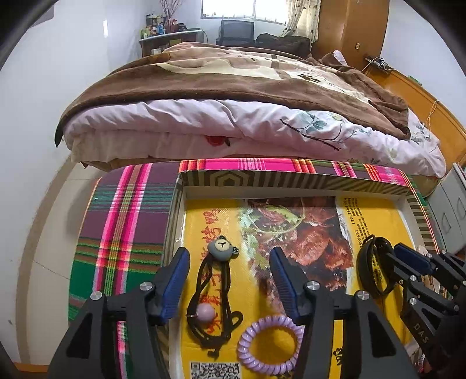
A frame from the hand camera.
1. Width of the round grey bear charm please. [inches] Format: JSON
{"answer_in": 0.8}
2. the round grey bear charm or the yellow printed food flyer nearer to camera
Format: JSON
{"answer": "round grey bear charm"}
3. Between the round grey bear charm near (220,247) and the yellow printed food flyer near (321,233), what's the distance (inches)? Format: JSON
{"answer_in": 3.9}
